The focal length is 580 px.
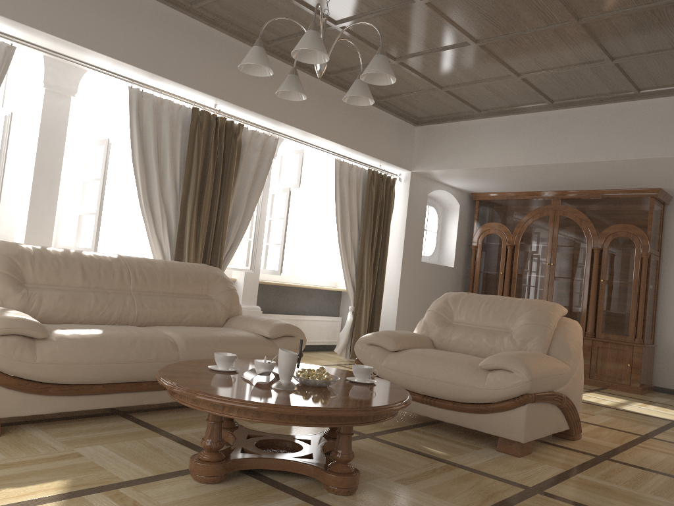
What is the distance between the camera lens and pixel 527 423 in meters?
3.29

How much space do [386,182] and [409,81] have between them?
4.87ft

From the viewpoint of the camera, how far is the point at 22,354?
2.69 metres

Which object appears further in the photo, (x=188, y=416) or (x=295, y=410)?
(x=188, y=416)

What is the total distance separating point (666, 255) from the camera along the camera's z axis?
22.8ft

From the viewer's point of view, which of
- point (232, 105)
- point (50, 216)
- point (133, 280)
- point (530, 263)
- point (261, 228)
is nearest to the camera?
point (133, 280)

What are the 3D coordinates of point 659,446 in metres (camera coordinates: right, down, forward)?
(2.18, 1.30, 3.94)

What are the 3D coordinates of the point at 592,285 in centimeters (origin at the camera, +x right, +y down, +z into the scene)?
(301, 38, 690)

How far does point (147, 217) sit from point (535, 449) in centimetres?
329

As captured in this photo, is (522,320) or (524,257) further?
(524,257)

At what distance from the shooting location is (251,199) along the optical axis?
5467mm

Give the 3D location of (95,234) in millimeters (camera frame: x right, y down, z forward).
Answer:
(-1872, -140, 4517)

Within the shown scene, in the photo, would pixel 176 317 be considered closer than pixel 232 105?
Yes

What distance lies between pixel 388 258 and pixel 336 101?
2092 millimetres

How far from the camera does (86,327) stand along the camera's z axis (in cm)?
313

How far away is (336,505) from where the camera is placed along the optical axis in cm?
228

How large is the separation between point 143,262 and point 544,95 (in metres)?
4.10

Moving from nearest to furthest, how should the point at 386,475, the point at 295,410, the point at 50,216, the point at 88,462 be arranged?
the point at 295,410, the point at 88,462, the point at 386,475, the point at 50,216

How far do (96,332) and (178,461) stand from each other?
2.94ft

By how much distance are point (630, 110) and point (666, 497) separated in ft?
12.6

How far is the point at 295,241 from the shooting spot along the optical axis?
7.07m

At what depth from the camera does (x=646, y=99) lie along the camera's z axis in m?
5.40

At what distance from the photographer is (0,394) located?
268cm
